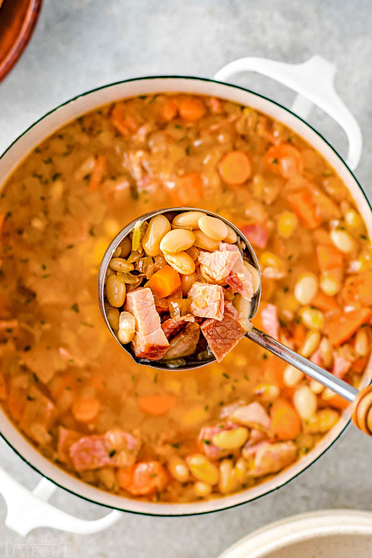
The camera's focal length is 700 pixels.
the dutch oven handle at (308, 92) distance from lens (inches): 18.2
